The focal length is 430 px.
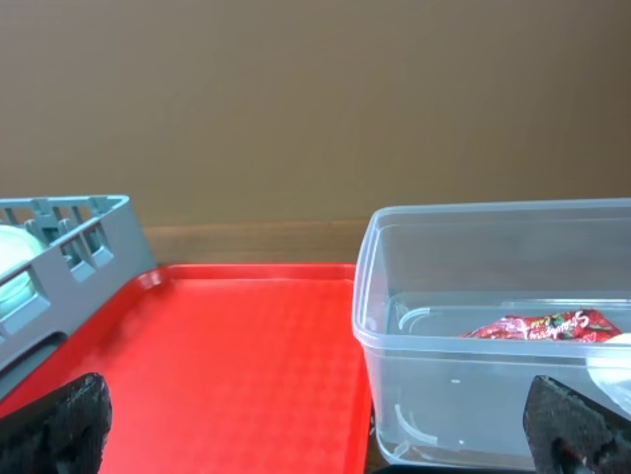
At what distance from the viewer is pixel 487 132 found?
1.778ft

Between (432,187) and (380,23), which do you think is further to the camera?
(432,187)

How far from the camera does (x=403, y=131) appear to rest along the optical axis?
562mm

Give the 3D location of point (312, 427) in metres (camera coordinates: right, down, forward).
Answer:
(-0.002, 0.137, 0.309)

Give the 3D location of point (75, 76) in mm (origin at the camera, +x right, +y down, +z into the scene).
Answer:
(-341, -228, 612)

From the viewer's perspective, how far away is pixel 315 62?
54.3 cm

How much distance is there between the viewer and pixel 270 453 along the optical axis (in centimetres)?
29.4

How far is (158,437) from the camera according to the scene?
0.318 meters

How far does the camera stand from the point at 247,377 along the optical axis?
1.192 feet

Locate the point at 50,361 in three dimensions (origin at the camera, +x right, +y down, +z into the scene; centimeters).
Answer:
(-24.1, 11.3, 39.1)

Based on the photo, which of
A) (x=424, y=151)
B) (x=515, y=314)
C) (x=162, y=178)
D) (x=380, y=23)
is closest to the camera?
(x=515, y=314)

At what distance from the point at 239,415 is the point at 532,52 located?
493mm

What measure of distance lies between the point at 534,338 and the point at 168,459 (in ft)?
0.951

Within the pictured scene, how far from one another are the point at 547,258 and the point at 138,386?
36.9 cm

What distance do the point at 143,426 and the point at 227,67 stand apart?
437mm

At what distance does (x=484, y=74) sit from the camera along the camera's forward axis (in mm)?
513

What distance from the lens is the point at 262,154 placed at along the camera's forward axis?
61.2 cm

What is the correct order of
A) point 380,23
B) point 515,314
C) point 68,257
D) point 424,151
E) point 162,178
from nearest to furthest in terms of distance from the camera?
point 515,314, point 68,257, point 380,23, point 424,151, point 162,178

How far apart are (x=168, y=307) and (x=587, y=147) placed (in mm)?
533

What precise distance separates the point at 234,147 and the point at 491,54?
0.352 metres

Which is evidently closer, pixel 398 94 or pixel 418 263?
pixel 418 263

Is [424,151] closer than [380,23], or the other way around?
[380,23]

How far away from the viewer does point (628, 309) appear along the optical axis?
365 millimetres
